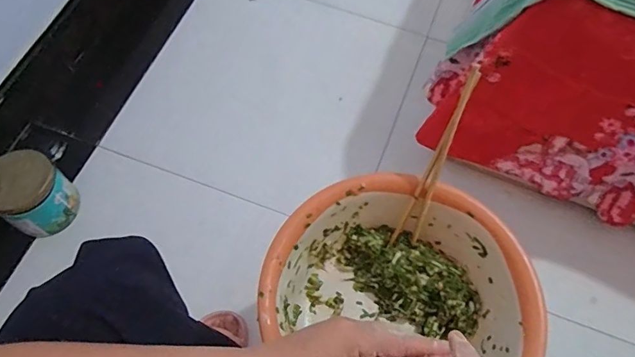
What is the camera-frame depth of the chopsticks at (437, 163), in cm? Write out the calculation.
Edge pixels: (479, 63), (393, 243)
Physical size across the line of sight ~ 21.8 cm
Size in the image = sqrt((479 - 393)**2 + (243 - 63)**2) = 199 px
Focal length ~ 450 px
Distance from the camera = focal length * physical size / size in the image = 450 * 21.8 / 199 = 49.3 cm
